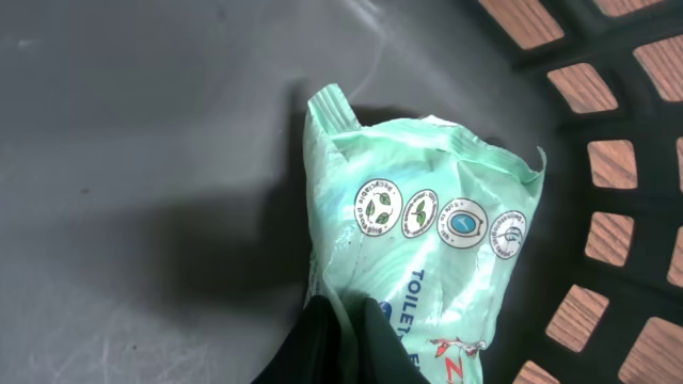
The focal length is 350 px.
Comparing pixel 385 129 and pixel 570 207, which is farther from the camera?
pixel 570 207

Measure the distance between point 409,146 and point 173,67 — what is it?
66 millimetres

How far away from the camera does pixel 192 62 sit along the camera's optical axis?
3.57 inches

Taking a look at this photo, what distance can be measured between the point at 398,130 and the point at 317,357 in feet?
0.20

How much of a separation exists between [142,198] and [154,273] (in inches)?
0.83

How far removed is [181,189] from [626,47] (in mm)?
120

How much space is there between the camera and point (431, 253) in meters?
0.10

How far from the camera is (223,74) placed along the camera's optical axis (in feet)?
0.31

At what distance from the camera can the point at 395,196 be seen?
9.4 centimetres

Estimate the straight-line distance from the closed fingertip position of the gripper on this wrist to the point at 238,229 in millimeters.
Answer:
38

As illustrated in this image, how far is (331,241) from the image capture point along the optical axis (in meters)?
0.09

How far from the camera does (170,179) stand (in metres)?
0.09

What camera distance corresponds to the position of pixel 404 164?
9.6 centimetres

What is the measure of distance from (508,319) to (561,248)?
0.03 metres

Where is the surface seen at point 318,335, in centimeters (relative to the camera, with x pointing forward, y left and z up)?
(7.2, 0.5, -2.9)

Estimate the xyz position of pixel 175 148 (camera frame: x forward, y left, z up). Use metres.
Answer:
(0.093, 0.045, 0.012)

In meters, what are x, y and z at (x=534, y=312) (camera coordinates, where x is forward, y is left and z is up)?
(0.123, -0.068, -0.043)

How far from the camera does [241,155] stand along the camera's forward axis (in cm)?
9.9

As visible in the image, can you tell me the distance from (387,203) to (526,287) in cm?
7.0

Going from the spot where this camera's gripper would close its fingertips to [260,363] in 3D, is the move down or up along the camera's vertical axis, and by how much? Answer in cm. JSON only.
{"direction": "down", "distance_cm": 2.0}

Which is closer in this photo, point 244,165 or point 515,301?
point 244,165

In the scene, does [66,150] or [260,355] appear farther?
[260,355]

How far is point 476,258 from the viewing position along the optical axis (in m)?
0.10

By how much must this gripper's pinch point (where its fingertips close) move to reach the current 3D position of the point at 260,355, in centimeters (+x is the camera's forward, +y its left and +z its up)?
(1.2, 2.5, -1.7)

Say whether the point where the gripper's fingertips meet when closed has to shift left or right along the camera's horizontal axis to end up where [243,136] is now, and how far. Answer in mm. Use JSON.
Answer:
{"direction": "left", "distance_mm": 27}
